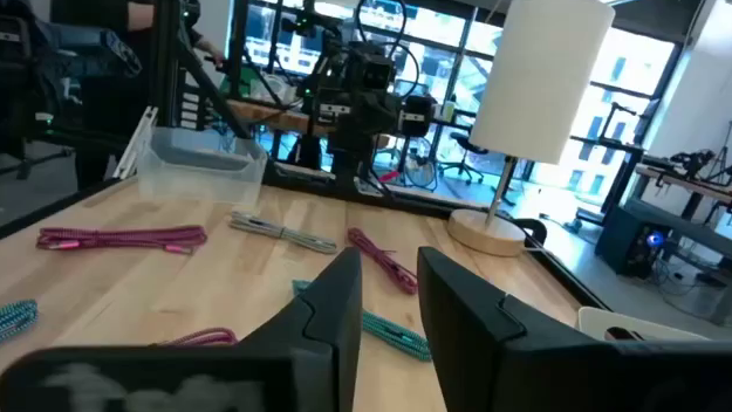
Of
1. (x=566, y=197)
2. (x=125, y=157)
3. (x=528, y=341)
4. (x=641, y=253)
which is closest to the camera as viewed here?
(x=528, y=341)

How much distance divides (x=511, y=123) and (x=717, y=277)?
12.423 ft

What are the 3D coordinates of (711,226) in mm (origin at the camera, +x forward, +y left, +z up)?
(3143, -2833, -168)

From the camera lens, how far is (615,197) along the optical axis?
12.754 feet

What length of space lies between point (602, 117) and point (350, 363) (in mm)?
5182

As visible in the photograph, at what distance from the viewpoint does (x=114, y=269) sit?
39.7 centimetres

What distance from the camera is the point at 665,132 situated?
158.85 inches

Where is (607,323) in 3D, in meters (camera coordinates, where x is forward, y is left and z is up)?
(0.373, -0.235, -0.115)

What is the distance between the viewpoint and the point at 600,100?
435.3 centimetres

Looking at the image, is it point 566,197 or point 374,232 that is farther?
point 566,197

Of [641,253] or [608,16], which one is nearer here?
[608,16]

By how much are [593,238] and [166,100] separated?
163.26 inches

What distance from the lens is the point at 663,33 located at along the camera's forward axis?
4043 millimetres

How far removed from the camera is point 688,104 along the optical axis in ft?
12.899

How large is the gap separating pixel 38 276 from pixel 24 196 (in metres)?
2.565

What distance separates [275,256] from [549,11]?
1.726 ft

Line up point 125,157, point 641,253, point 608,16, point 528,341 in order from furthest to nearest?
point 641,253, point 125,157, point 608,16, point 528,341

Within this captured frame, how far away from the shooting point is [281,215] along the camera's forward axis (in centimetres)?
63.1

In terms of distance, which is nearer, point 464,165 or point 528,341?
point 528,341

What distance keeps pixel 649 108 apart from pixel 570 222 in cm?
159.9

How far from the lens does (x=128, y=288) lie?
1.227 feet

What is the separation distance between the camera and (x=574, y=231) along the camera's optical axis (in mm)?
3921

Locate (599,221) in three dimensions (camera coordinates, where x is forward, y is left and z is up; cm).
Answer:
(380.7, -231.7, -15.7)
